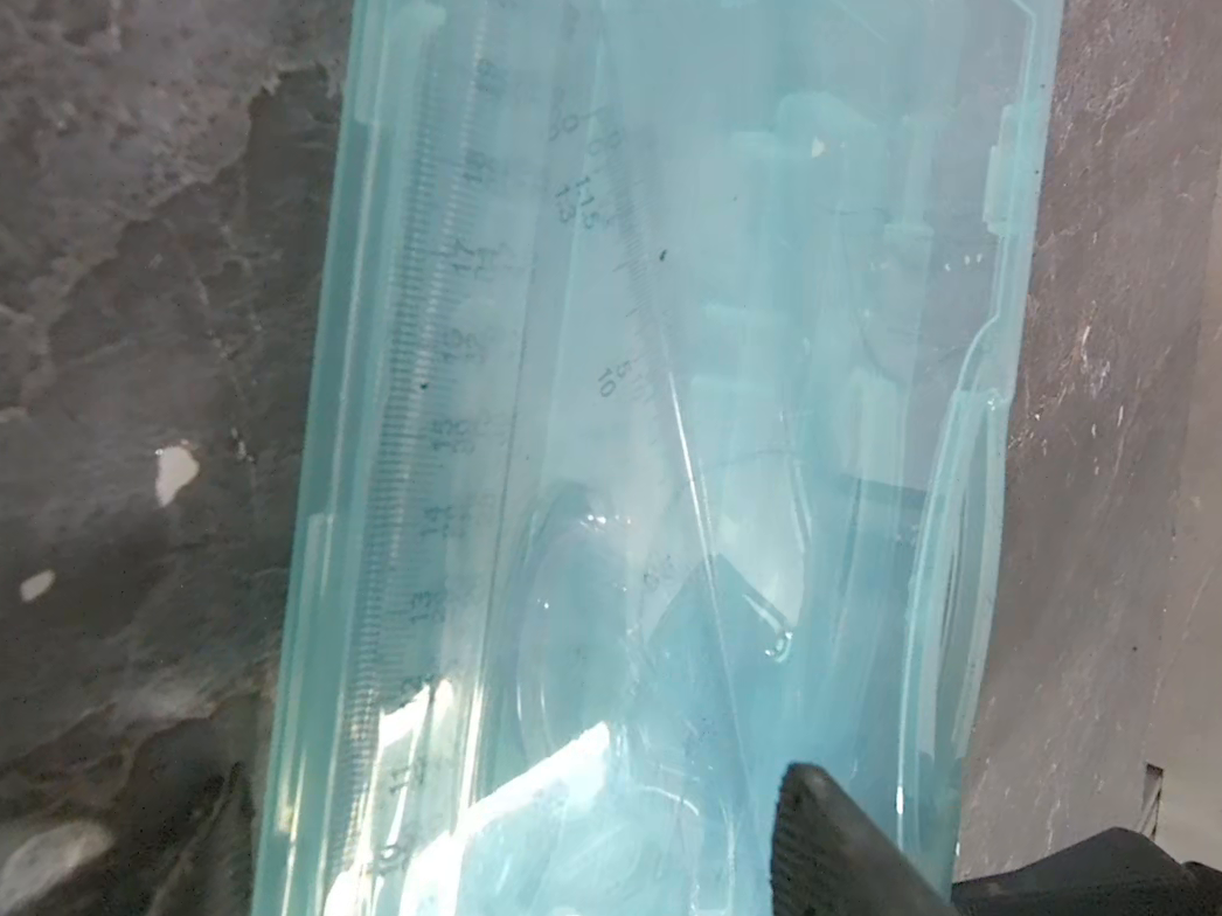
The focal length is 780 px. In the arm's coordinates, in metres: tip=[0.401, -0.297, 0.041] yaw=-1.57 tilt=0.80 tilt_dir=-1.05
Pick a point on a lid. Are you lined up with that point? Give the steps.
Lid: pixel (695, 106)
Spot straight below the gripper: (418, 755)
Offset right in the picture ~ 0.055 m
Offset up in the picture ~ 0.089 m
Picture right, in the arm's axes = (cos(yaw), sin(yaw)) = (cos(-1.57), sin(-1.57)) = (0.001, -1.000)
Picture up, in the arm's axes = (-sin(yaw), cos(yaw)) = (1.000, 0.001)
Move = offset right * picture right + offset up * picture up = 0.055 * (0.001, -1.000) + 0.089 * (1.000, 0.001) = (0.089, -0.055) m
Goal = tip + move = (0.401, -0.297) + (0.089, -0.055) = (0.490, -0.352) m
Length of the move = sqrt(0.089**2 + (-0.055)**2) = 0.105 m
Lined up (within 0.02 m)? 0.105 >= 0.02, so no
